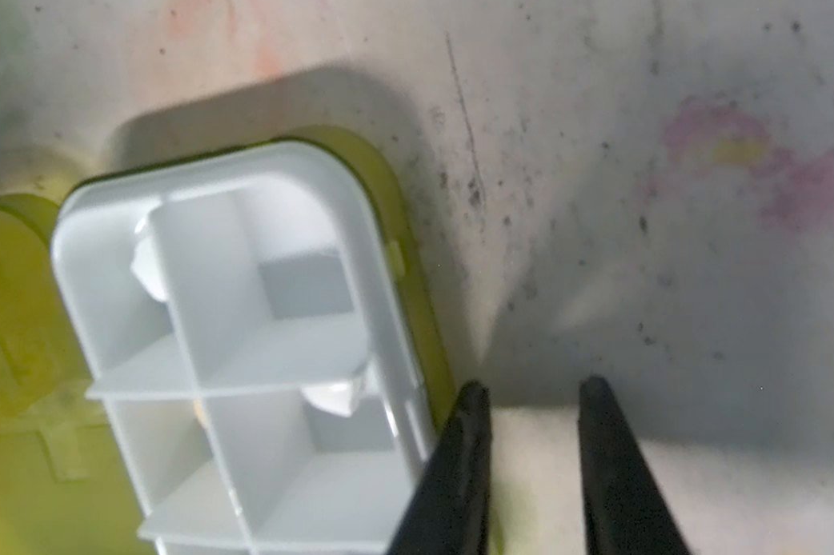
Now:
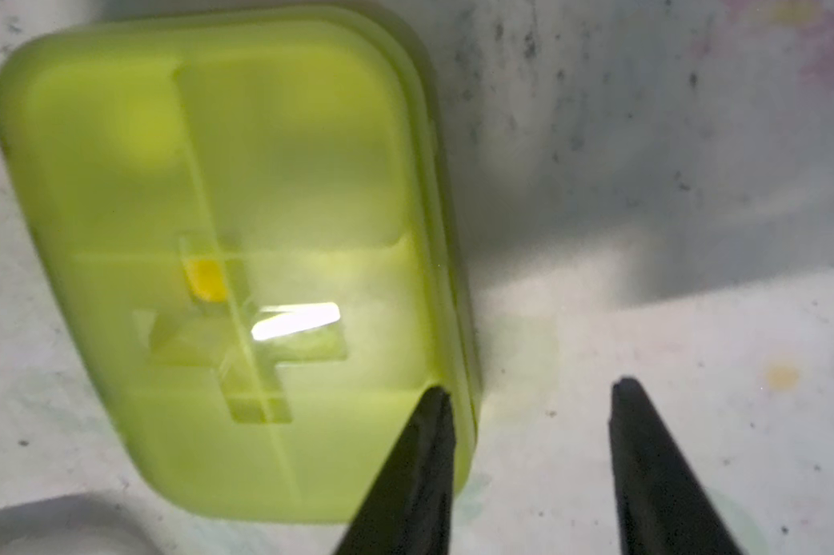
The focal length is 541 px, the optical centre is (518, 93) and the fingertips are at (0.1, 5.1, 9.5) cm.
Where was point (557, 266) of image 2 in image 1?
[525, 425]
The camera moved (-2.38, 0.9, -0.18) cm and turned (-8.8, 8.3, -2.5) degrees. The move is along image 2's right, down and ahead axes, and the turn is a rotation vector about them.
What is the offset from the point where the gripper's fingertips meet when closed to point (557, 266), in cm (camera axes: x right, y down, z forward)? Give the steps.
Match in image 1: (525, 425)
Lens distortion: small
With the camera's turn undone = (525, 425) rotated by (8.8, -8.3, 2.5) degrees = (437, 321)
Disparity in x = 437 - 557 = -120 px
Pixels from centre = 437 - 518 = -81 px
Depth = (focal length * move right - pixels from centre * move ahead) / disparity = (541 * (-2.38) - (-81) * (-0.18)) / (-120) = (-1287.58 - 14.58) / (-120) = -1302.16 / (-120) = 10.9 cm
Right of the camera: about 0.8 cm
Down from the camera: about 3.2 cm
From the fingertips = (right, down, depth) - fingertips = (0.8, 3.2, 10.9) - (0.1, 5.1, 9.5) = (0.7, -1.9, 1.4) cm
Would closing now pinch that exact spot? no
